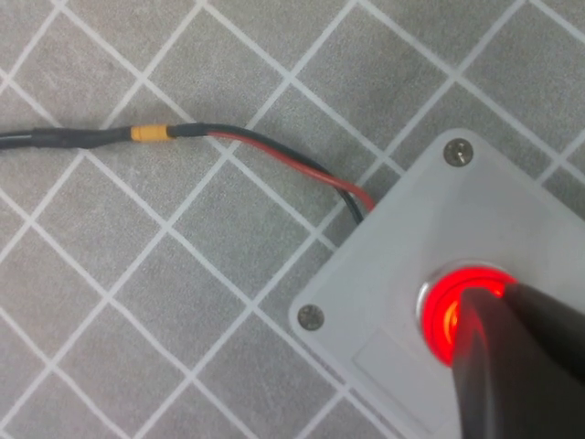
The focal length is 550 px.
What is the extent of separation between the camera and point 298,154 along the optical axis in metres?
0.217

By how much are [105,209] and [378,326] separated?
0.145 m

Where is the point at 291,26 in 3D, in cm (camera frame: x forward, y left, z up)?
(22.3, -0.2, 8.0)

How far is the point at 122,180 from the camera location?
0.240 m

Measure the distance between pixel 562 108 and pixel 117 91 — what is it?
6.98 inches

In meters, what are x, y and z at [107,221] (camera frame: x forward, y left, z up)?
(0.242, 0.078, 0.002)

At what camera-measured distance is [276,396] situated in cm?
22.7

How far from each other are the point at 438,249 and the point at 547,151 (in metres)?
0.088

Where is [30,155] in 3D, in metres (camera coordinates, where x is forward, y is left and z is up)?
(0.250, 0.114, 0.032)

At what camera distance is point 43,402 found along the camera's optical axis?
0.248m

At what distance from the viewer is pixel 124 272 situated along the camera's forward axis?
24.0 centimetres

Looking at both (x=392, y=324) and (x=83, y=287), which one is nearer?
(x=392, y=324)

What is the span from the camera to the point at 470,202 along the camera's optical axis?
142mm

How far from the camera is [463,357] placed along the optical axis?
0.108 meters

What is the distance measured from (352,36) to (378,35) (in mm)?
10

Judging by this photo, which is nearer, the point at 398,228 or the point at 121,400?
the point at 398,228

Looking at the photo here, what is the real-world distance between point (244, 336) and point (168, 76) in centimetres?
11.4

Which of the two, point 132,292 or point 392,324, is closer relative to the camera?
point 392,324

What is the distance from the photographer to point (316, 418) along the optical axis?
0.223 m

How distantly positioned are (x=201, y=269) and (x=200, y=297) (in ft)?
0.039

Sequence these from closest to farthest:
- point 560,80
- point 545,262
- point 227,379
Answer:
1. point 545,262
2. point 560,80
3. point 227,379

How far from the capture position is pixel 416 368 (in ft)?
0.477

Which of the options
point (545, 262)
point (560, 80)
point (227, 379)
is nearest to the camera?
point (545, 262)
